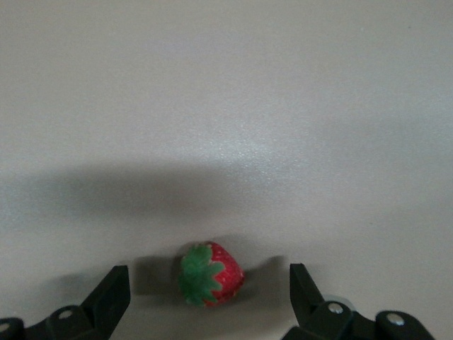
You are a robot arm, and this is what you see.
measured depth of the strawberry	5.4in
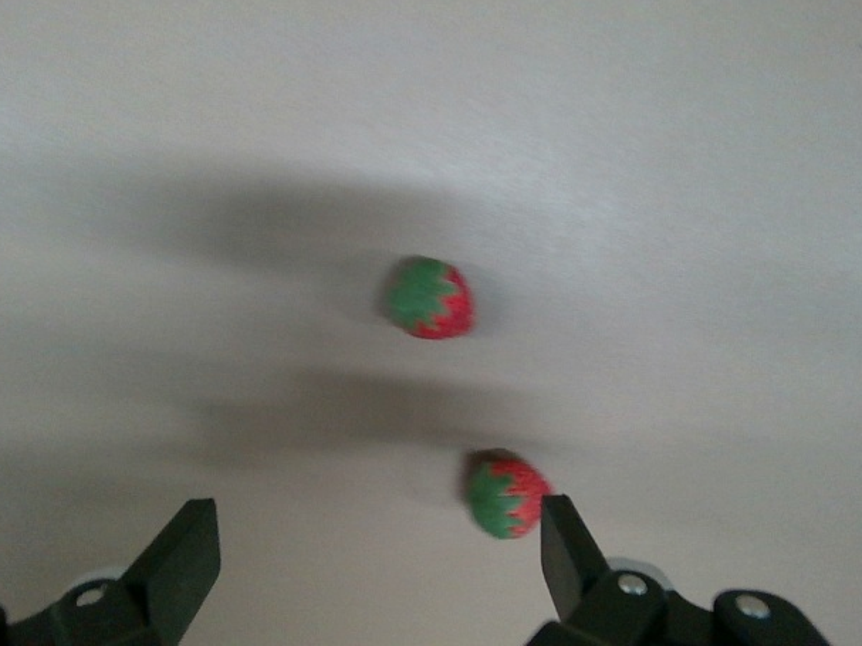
measured depth of the strawberry located at x=431, y=301	8.0in
